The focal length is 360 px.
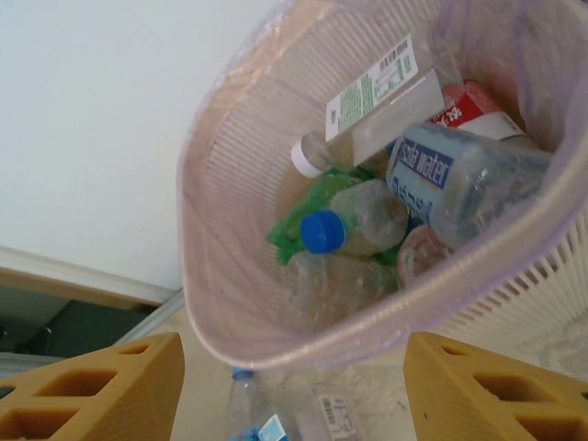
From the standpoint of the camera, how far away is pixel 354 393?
45.1cm

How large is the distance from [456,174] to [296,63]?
0.188 metres

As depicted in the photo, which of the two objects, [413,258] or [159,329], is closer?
[413,258]

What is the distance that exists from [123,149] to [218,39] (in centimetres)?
23.1

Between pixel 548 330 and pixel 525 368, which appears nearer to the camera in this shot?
pixel 525 368

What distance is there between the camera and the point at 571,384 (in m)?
0.065

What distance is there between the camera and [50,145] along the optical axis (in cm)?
53.8

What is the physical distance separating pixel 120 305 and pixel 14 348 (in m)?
3.676

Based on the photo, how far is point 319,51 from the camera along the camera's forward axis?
299mm

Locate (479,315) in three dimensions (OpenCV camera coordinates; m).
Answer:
(0.105, 0.054, 0.201)

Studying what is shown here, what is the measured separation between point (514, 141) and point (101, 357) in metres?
0.267

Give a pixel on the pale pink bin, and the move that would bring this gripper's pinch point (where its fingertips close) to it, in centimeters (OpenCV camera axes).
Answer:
(221, 277), offset (-5.3, 1.0, 17.5)

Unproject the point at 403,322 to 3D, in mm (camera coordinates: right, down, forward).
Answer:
(44, 41, 143)

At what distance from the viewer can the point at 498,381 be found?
0.071 meters

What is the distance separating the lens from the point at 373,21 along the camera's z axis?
10.81 inches

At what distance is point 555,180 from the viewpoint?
115 mm

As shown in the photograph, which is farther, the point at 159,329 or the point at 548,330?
the point at 159,329

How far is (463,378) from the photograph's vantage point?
6.7 centimetres
